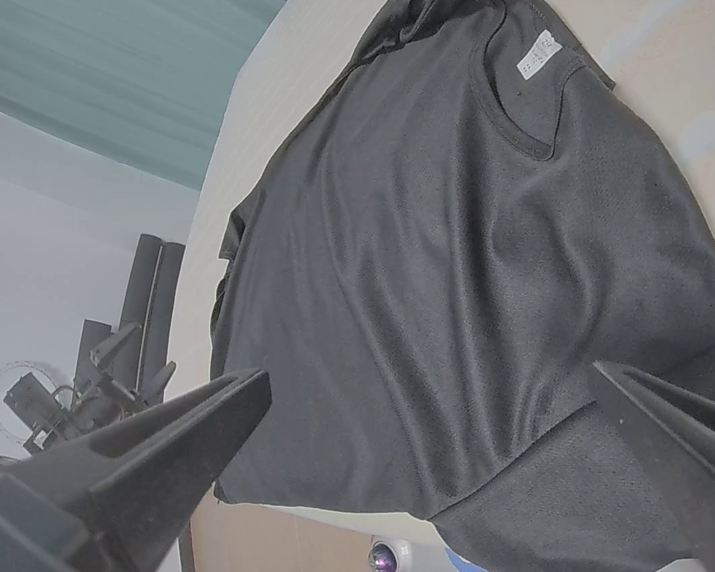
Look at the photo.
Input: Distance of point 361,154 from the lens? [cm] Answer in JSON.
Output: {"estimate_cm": 30.2}
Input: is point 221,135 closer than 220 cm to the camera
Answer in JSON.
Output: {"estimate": true}
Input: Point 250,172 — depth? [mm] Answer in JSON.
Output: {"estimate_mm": 622}
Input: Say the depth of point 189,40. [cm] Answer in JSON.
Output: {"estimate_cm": 141.9}
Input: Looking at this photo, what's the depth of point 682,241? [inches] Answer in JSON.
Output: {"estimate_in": 3.7}
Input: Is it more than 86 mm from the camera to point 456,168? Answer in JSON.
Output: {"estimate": true}
